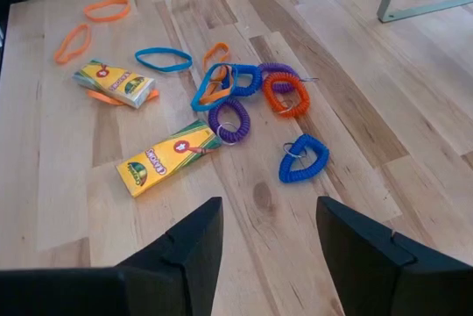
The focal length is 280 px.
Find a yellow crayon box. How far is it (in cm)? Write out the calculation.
Pixel: (194, 140)
Opposite edges: (124, 182), (211, 130)
Apparent size = sqrt((211 - 124)^2 + (182 - 130)^2) = 101 px
Real size: about 9.5 cm
Distance = focal length * real size / apparent size = 280 * 9.5 / 101 = 26.3 cm
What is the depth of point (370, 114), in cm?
30.8
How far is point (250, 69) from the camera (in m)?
0.328
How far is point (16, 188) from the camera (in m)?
0.271
